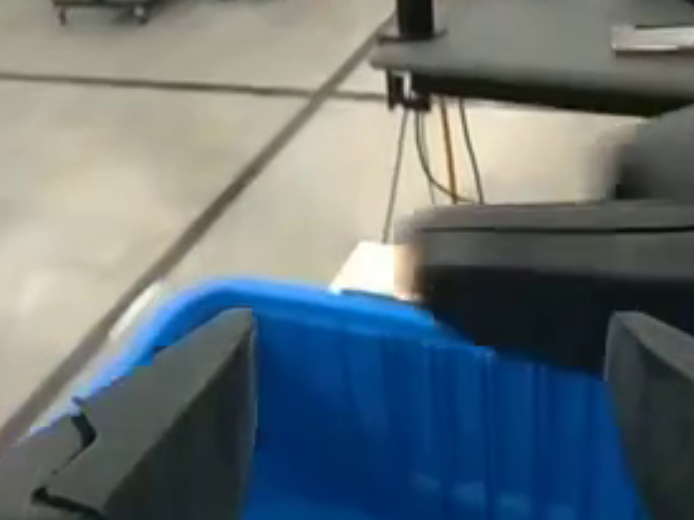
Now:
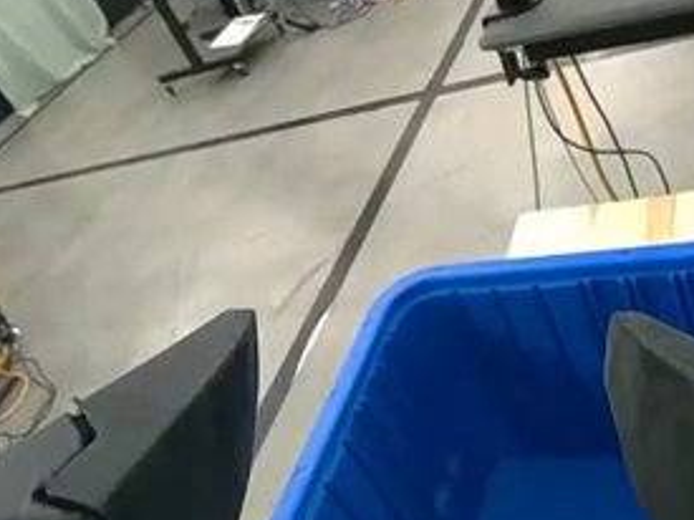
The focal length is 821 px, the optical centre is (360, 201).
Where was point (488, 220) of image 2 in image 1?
[341, 237]
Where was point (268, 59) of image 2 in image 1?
[172, 14]
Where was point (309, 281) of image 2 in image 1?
[145, 249]
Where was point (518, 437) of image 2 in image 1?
[286, 476]
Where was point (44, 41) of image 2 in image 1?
out of view
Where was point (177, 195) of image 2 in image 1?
[36, 125]
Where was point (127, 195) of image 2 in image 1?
out of view
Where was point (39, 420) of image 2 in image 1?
out of view
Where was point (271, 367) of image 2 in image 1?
[82, 326]
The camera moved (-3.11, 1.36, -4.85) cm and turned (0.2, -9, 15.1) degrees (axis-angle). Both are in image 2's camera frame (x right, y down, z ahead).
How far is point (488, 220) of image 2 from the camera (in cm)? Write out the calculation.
Same point in image 1: (341, 237)
Lens distortion: small
With the camera's turn undone = (341, 237) rotated by (-0.2, 9, -15.1) degrees = (480, 227)
Parallax in x = 480 - 488 = -8 px, too small to triangulate
Estimated depth ≈ 246.8 cm
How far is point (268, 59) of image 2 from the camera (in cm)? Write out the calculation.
Same point in image 1: (172, 14)
Lens distortion: small
With the camera's turn undone = (172, 14) rotated by (-0.2, 9, -15.1) degrees = (262, 59)
Parallax in x = 262 - 268 = -6 px, too small to triangulate
Estimated depth ≈ 449.3 cm
